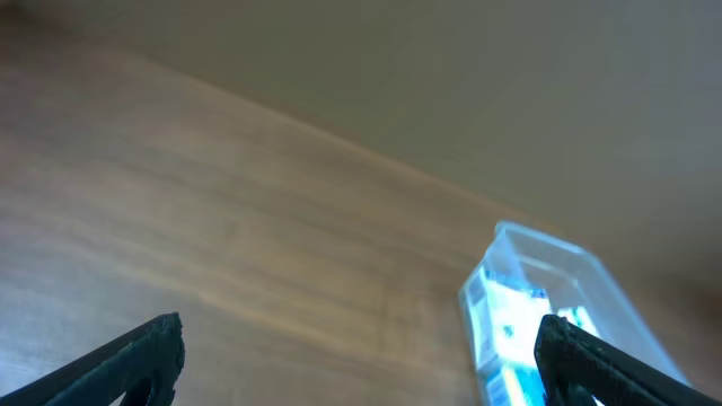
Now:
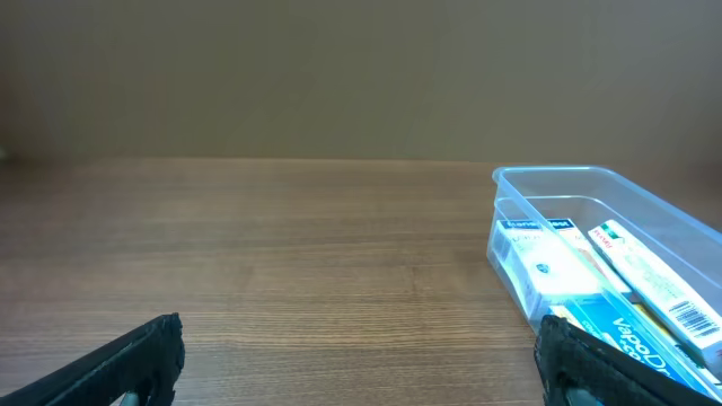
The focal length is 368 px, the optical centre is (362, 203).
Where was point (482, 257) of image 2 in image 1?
[453, 294]
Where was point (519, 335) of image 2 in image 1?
[463, 380]
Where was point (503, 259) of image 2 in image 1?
[473, 305]
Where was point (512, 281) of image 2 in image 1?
[474, 328]
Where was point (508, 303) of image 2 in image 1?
[462, 347]
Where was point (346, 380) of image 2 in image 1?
[298, 374]
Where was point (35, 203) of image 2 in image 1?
[34, 75]
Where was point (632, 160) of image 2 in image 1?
[612, 245]
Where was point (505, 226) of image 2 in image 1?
[487, 276]
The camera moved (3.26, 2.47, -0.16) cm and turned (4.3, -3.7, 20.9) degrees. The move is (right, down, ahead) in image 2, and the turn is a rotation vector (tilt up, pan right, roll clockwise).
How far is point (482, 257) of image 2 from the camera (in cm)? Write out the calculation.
Match in image 1: (453, 294)
Lens distortion: small
Corrected for the turn = (453, 294) rotated by (-4.3, 3.7, -20.9) degrees = (513, 281)
Parallax in x = 513 - 482 = 31 px
Pixels from centre = 513 - 362 = 151 px
Depth = (focal length * move right - pixels from centre * move ahead) / parallax = (368 * 3.26 - 151 * (-0.16)) / 31 = (1199.68 - (-24.16)) / 31 = 1223.84 / 31 = 39.5 cm
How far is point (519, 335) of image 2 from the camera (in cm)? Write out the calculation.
Match in image 1: (463, 380)
Lens distortion: small
Corrected for the turn = (463, 380) rotated by (-4.3, 3.7, -20.9) degrees = (559, 364)
Parallax in x = 559 - 519 = 40 px
Pixels from centre = 559 - 362 = 197 px
Depth = (focal length * move right - pixels from centre * move ahead) / parallax = (368 * 3.26 - 197 * (-0.16)) / 40 = (1199.68 - (-31.52)) / 40 = 1231.2 / 40 = 30.8 cm
